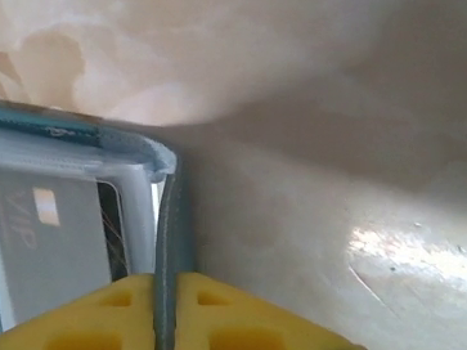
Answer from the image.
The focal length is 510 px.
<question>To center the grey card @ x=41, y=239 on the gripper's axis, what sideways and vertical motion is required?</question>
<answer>3.9 centimetres to the left; 3.5 centimetres down</answer>
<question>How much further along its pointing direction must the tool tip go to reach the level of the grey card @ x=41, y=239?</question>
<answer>5.7 centimetres</answer>
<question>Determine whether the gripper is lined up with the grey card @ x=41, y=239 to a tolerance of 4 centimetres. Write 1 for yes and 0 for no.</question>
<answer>0</answer>
